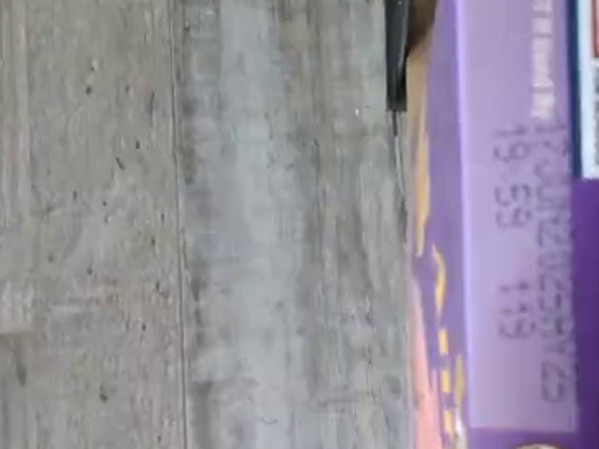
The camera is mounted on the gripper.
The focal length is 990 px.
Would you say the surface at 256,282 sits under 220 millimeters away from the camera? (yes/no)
no
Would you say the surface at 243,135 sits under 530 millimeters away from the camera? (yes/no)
yes
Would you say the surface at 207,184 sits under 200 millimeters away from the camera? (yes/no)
no
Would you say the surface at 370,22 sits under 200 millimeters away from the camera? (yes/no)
no
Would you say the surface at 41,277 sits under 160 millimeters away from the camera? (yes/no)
no
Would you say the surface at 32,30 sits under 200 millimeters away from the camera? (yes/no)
no
